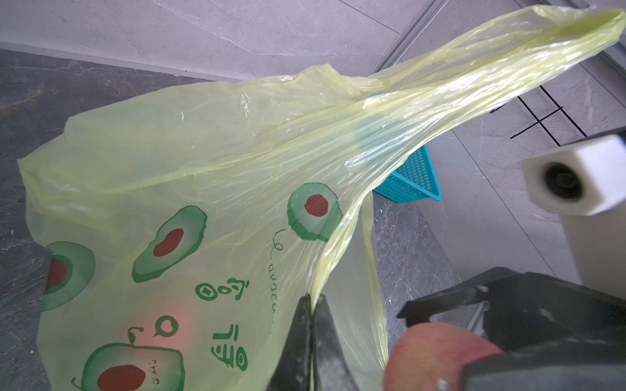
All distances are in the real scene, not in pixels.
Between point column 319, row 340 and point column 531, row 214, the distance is 72.6 cm.
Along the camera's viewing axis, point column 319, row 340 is 7.2 cm out.
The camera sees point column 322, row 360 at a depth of 6.5 cm.
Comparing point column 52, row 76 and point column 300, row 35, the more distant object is point column 300, row 35.
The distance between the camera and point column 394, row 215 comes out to 60.3 cm.
